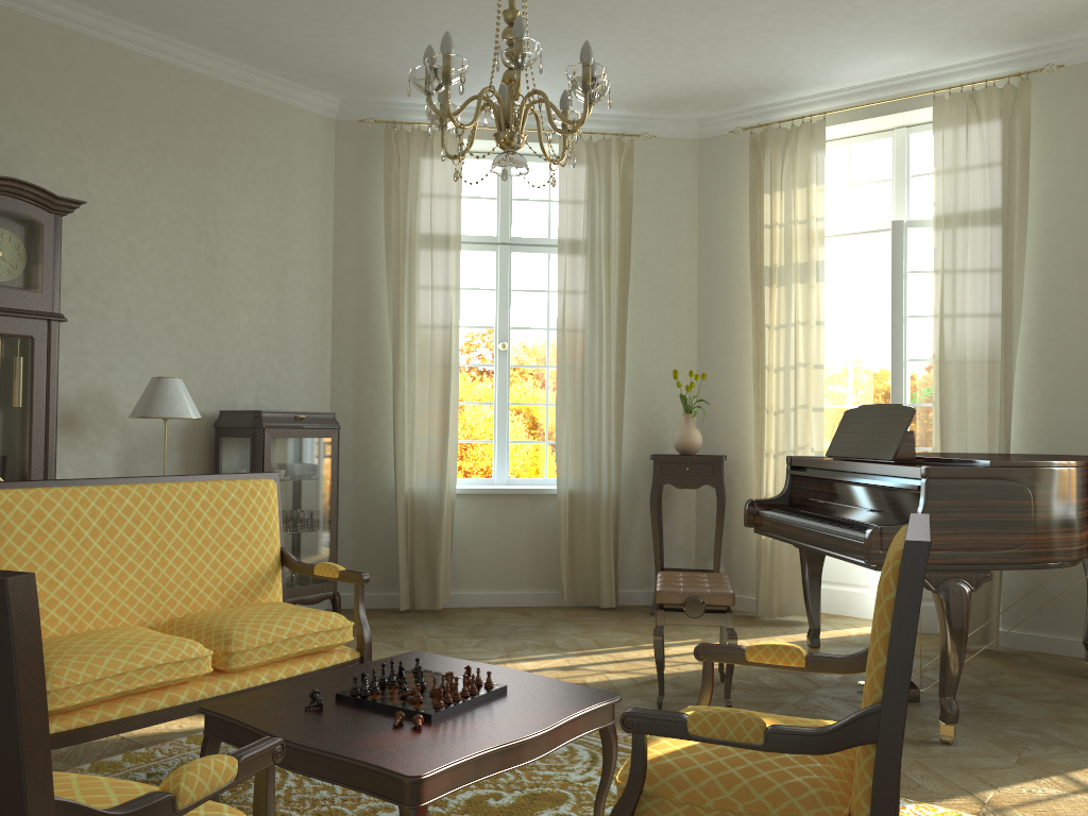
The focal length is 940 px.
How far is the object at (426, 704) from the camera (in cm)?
279.9
